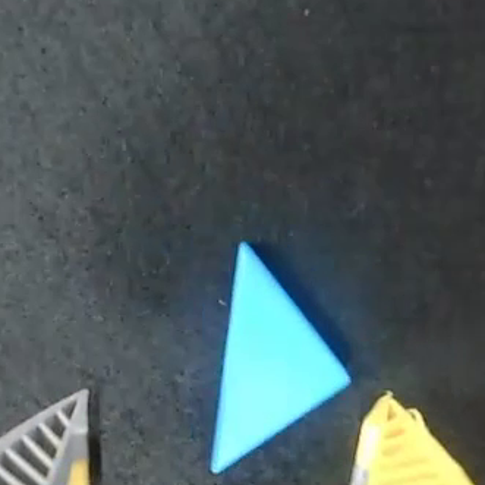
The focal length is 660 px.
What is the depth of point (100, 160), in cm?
14.5
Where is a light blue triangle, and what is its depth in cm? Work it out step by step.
Position in the image: (268, 359)
Opposite edges: (225, 357), (345, 372)
Apparent size = √((345 − 225)² + (372 − 357)²) = 121 px
Real size ≈ 2.5 cm
Depth = focal length × real size / apparent size = 660 × 2.5 / 121 = 13.6 cm
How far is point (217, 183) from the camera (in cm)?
14.0
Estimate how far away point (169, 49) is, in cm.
13.8
